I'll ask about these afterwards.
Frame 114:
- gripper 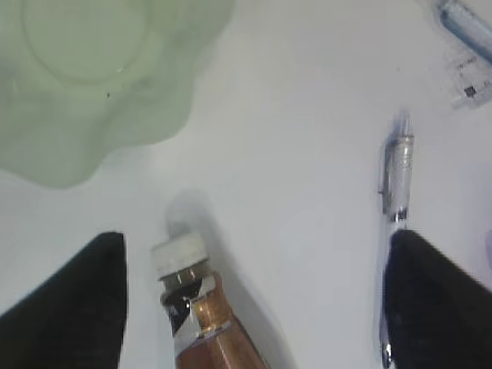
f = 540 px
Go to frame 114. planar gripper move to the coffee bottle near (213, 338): Left by 2.1 cm, down by 15.0 cm
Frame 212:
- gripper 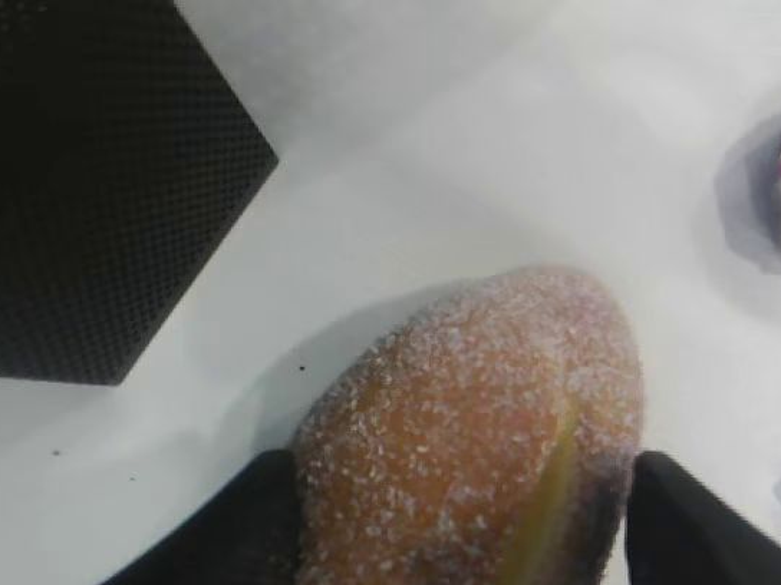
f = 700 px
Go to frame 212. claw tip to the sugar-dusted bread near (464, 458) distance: 1.8 cm
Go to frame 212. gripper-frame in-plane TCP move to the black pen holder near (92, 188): Left by 6.5 cm, up by 5.0 cm
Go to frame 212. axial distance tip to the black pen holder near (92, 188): 2.3 cm
